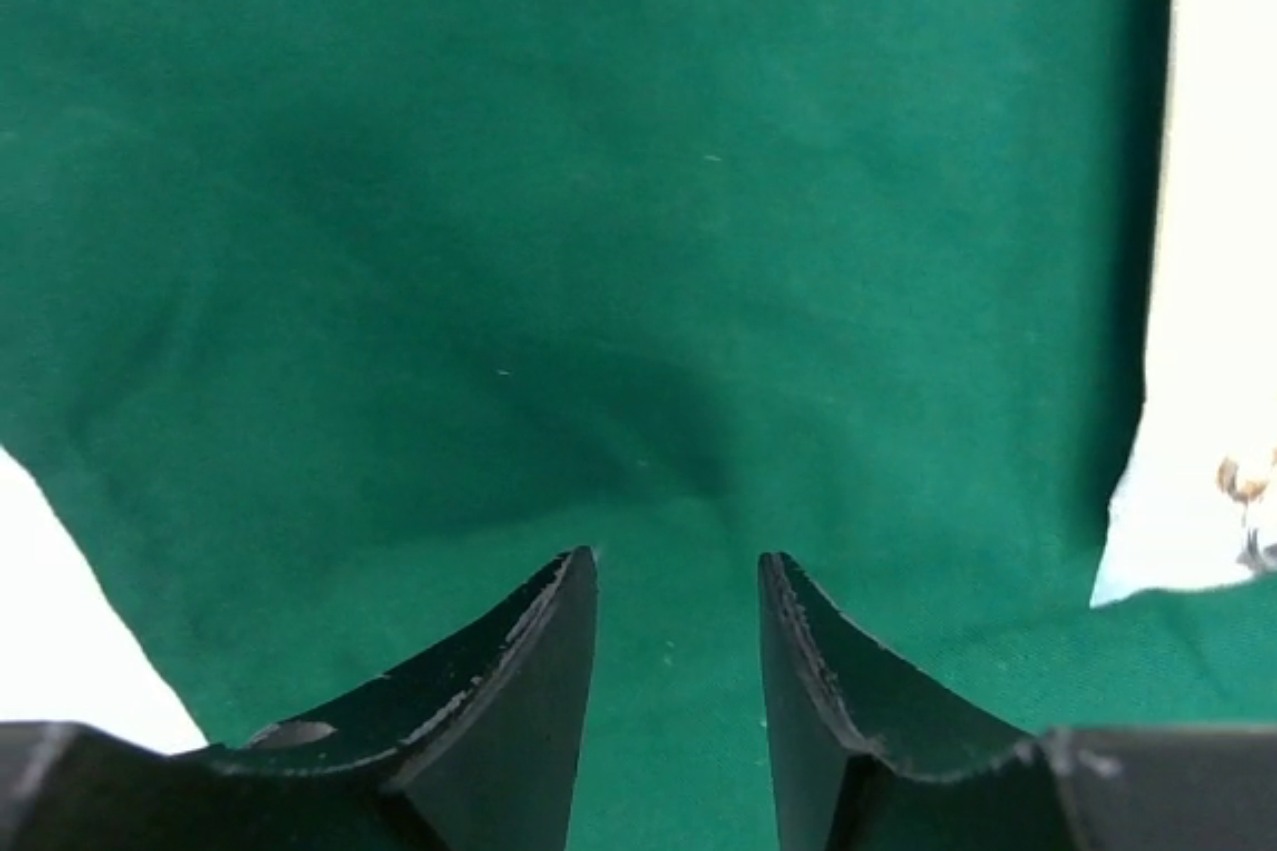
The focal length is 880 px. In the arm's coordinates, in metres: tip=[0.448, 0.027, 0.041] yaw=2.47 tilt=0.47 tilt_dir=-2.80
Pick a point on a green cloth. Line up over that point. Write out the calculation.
Green cloth: at (442, 255)
Spot straight below the gripper: (653, 503)
Gap right in the image ≈ -0.031 m
Gap up in the image ≈ 0.051 m
Image right, in the arm's axes = (cos(yaw), sin(yaw)) = (cos(2.47), sin(2.47)) = (-0.783, 0.622)
Image up, in the arm's axes = (-sin(yaw), cos(yaw)) = (-0.622, -0.783)
Move = gap right × image right + gap up × image up = -0.031 × (-0.783, 0.622) + 0.051 × (-0.622, -0.783) = (-0.007, -0.059) m
Target = tip + move = (0.448, 0.027) + (-0.007, -0.059) = (0.441, -0.032) m
Distance to move = √((-0.007)² + (-0.059)²) = 0.059 m
Already lined up (within 0.02 m)? 0.059 ≥ 0.02, so no
